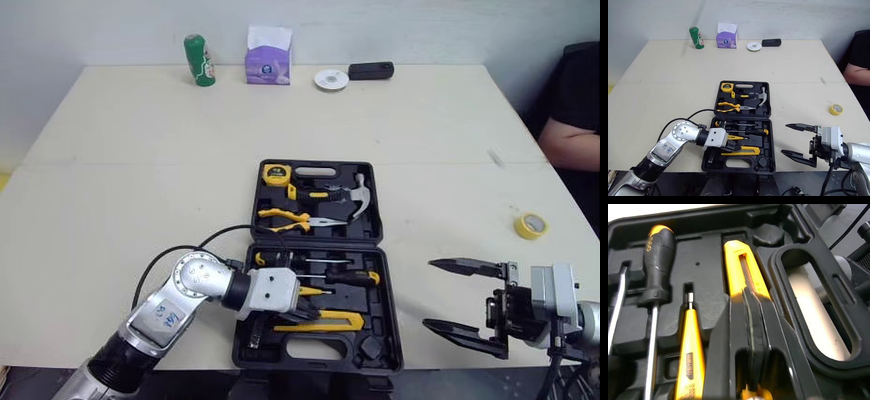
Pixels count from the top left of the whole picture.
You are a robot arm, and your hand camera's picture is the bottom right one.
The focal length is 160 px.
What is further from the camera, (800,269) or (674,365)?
(800,269)

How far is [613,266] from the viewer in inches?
5.70

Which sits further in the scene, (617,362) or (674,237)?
(674,237)

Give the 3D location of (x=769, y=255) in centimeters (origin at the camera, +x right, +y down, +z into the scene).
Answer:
(2.8, -4.2, 14.7)

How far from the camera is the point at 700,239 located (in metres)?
0.166

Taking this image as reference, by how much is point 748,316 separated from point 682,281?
91mm

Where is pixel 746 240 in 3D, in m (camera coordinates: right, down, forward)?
(0.008, -0.066, 0.176)

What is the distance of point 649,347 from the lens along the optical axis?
106 mm

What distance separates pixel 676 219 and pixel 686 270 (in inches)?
2.96

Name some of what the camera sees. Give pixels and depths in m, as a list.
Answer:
- yellow tester screwdriver (690,359): 0.098 m
- yellow utility knife (741,265): 0.123 m

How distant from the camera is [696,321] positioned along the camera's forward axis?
11.8cm

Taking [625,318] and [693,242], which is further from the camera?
[693,242]

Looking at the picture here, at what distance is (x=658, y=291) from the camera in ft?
0.423

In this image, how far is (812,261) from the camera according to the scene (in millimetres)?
144

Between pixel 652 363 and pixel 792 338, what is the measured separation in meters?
0.087

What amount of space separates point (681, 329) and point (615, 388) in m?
0.051

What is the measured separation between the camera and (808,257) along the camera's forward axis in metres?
0.149

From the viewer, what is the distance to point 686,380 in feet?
0.303
